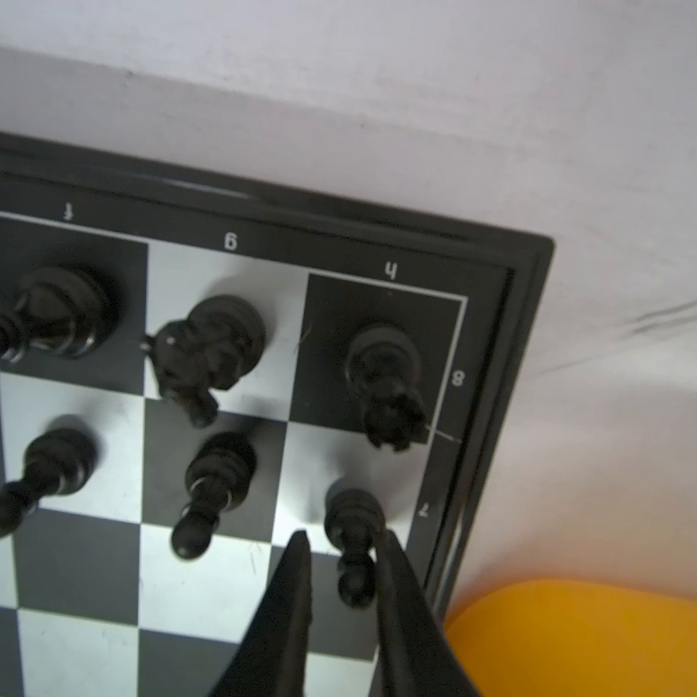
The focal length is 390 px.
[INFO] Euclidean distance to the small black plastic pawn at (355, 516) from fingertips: 9 mm
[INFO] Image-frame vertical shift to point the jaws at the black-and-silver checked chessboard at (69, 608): Down
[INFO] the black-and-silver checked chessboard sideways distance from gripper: 78 mm to the left
